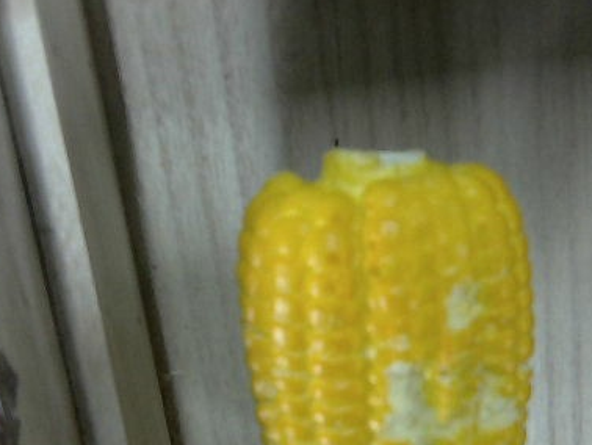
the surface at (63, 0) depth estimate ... 15.4 centimeters.
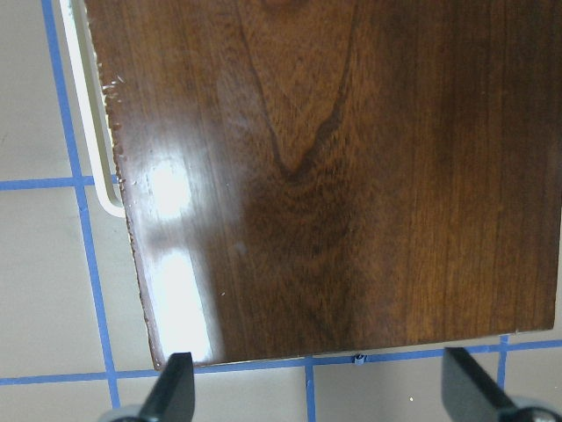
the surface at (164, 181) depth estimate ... 23.1 centimeters.
